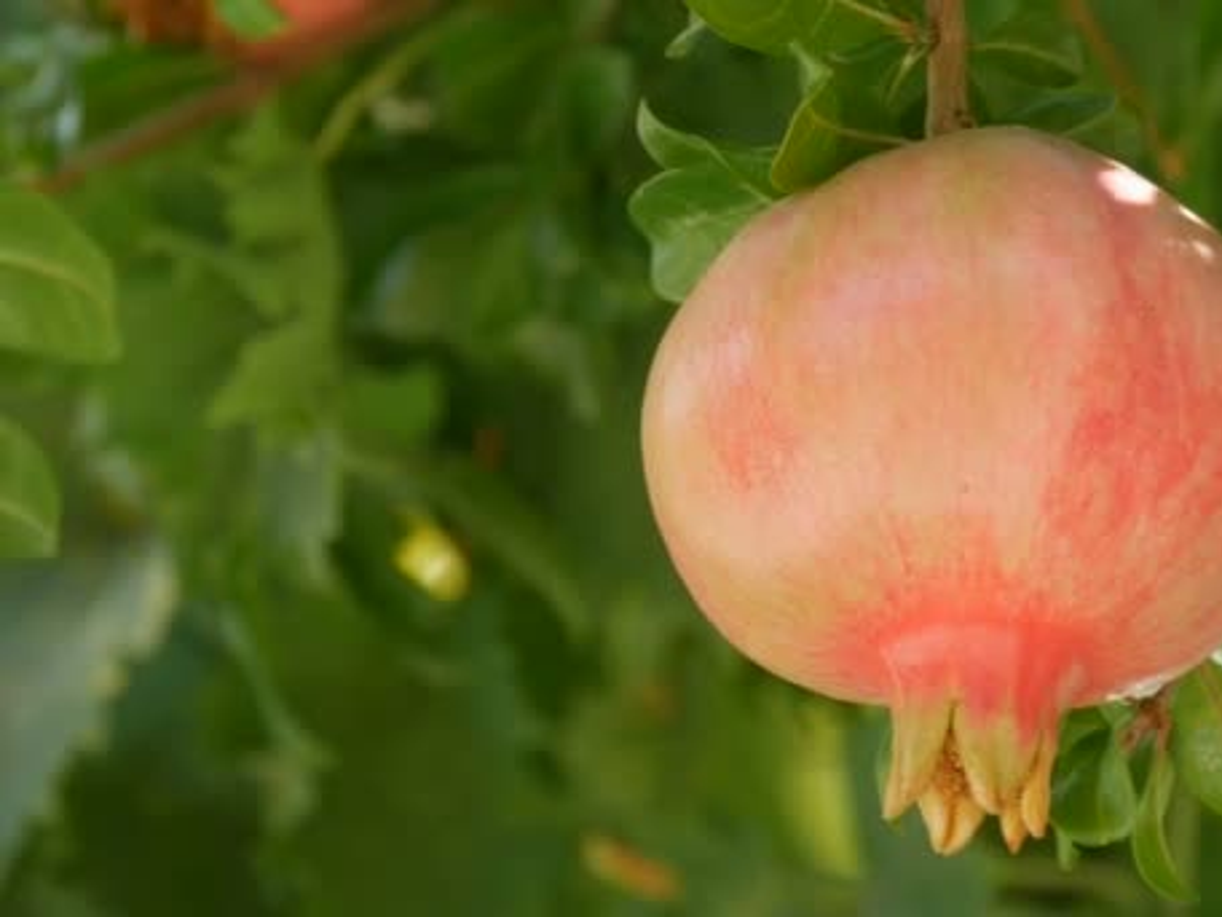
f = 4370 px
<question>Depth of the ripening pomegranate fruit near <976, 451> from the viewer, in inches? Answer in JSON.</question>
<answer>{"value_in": 20.8}</answer>
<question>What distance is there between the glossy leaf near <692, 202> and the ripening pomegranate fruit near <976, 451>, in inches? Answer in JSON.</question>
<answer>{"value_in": 3.6}</answer>
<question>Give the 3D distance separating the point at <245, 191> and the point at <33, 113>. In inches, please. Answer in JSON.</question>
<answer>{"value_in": 2.4}</answer>
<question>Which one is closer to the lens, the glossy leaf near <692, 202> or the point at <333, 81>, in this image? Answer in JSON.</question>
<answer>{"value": "glossy leaf near <692, 202>"}</answer>
